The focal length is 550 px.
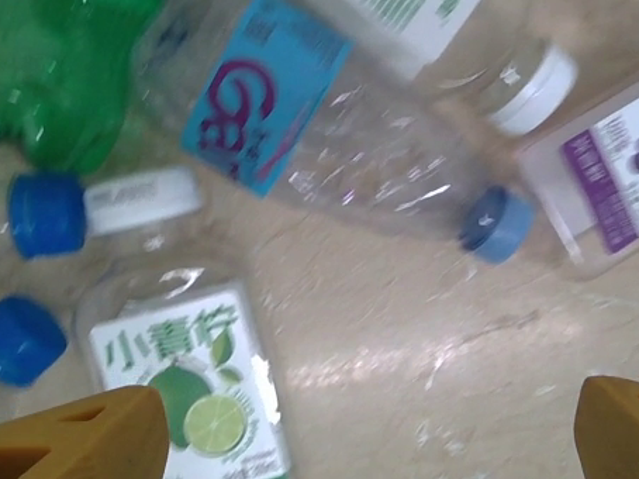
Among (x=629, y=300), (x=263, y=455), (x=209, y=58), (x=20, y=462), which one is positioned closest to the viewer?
(x=20, y=462)

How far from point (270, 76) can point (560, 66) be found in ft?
0.378

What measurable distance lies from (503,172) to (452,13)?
2.86 inches

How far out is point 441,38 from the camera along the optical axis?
0.652ft

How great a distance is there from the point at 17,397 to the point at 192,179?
4.80 inches

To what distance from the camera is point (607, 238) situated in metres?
0.218

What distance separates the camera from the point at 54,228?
19.6cm

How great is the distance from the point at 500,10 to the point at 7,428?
0.659 feet

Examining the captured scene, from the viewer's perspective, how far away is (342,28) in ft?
0.668

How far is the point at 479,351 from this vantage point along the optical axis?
0.264 m

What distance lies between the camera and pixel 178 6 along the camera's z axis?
0.186m

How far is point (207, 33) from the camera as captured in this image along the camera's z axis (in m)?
0.184

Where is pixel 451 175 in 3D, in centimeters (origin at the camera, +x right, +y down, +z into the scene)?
(5.4, -2.6, 22.1)

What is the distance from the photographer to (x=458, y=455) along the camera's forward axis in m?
0.270

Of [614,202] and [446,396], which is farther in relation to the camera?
[446,396]

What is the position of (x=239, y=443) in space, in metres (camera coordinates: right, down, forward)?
(-0.029, 0.076, 0.212)

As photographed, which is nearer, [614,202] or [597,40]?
[614,202]
